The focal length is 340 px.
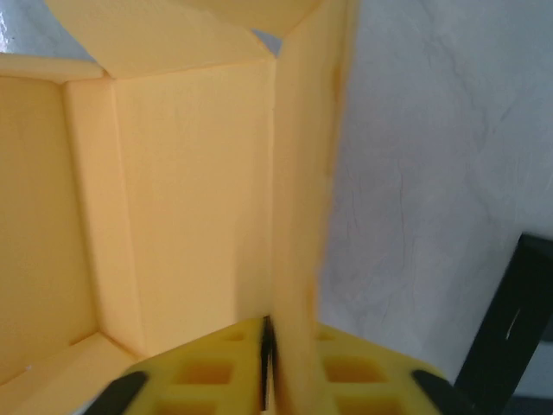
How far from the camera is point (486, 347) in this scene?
24.2cm

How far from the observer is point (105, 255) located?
179 mm

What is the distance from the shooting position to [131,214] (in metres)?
0.166

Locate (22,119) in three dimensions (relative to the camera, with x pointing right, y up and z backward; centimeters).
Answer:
(-10.7, 3.8, -14.4)

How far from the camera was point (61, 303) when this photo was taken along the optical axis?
170mm

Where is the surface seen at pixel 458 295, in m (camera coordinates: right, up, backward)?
(0.133, -0.062, -0.240)

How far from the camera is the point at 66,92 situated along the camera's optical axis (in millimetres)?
156

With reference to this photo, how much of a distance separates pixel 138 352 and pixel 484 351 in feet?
0.775

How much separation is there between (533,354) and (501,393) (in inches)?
1.42

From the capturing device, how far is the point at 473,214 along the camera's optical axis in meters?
0.223

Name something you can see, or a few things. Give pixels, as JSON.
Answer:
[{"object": "box", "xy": [174, 191]}]

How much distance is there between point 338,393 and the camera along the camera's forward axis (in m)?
0.057

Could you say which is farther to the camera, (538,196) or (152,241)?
(538,196)

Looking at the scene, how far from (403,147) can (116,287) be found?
0.182m

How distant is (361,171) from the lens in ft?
0.661

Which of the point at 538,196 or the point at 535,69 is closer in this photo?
the point at 535,69

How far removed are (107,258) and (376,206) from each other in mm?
157

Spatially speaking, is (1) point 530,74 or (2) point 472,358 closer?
(1) point 530,74
